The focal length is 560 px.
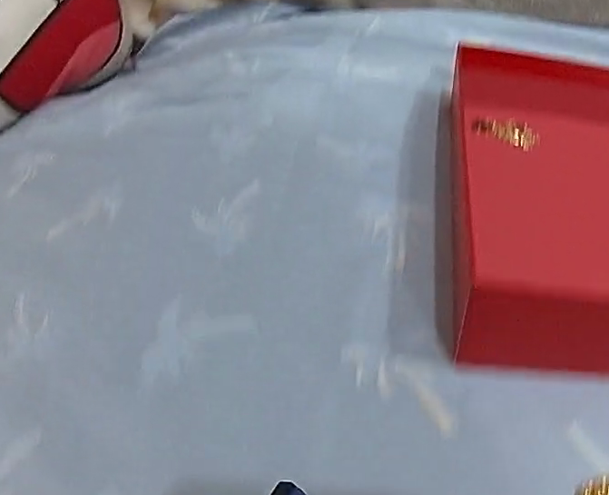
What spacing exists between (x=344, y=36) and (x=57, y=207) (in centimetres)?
25.8

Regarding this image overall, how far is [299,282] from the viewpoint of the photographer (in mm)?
256

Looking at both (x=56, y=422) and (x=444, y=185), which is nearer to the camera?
(x=56, y=422)

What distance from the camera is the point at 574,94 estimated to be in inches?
14.05

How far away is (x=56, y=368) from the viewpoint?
225 mm

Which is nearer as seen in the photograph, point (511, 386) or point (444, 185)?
point (511, 386)

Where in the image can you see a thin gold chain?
[508, 133]

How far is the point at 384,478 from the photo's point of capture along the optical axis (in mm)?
178

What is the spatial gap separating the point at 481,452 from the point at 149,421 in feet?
0.41

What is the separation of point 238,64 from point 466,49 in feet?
0.56

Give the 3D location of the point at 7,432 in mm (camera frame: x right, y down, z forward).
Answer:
(-129, 67, 200)

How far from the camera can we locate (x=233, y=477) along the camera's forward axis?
0.18 metres

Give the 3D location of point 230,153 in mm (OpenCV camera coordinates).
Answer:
(-48, -59, 347)

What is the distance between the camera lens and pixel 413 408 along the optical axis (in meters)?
0.20

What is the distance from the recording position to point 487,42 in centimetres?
44.6

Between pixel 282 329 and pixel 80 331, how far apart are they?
0.312 ft

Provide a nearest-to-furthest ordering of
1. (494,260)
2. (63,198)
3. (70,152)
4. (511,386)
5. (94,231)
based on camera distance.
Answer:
(511,386)
(494,260)
(94,231)
(63,198)
(70,152)

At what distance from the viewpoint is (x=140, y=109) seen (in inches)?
15.57
